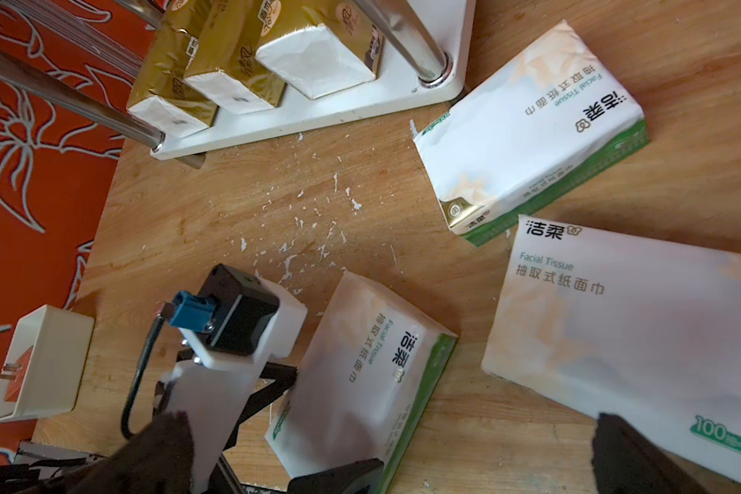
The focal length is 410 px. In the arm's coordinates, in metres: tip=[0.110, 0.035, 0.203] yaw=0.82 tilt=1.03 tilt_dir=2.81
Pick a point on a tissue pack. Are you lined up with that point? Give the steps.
Tissue pack: pixel (664, 334)
Where the gripper would land, going straight down: (581, 424)
Offset right in the picture ≈ 0.054 m
Offset up in the picture ≈ 0.038 m
Picture right, in the arm's axes = (cos(yaw), sin(yaw)) = (cos(0.82), sin(0.82)) = (0.682, 0.731)
Picture up, in the arm's axes = (-sin(yaw), cos(yaw)) = (-0.731, 0.682)
Move = offset right * picture right + offset up * picture up = 0.054 * (0.682, 0.731) + 0.038 * (-0.731, 0.682) = (0.009, 0.065) m
New position = tip + move = (0.110, 0.035) + (0.009, 0.065) = (0.119, 0.100) m
Distance to move = sqrt(0.009^2 + 0.065^2) = 0.066 m
Lined up (within 0.02 m)? 0.066 >= 0.02, so no
